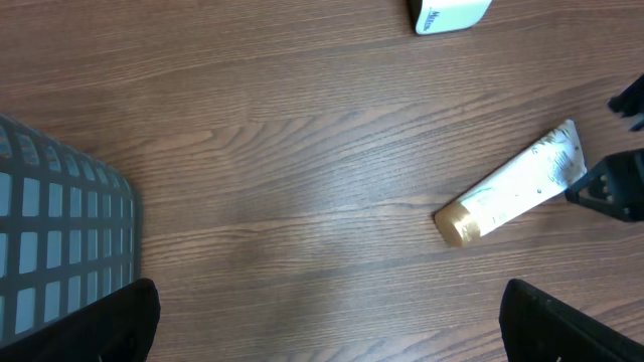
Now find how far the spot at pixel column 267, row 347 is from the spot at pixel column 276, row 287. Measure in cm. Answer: 6.9 centimeters
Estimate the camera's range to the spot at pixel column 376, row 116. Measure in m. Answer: 0.418 meters
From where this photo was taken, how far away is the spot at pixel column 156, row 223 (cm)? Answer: 39.5 centimeters
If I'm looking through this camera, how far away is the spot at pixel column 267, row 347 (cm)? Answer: 37.9 centimeters
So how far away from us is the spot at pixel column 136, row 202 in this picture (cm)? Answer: 38.0 centimeters
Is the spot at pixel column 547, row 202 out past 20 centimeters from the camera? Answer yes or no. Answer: yes
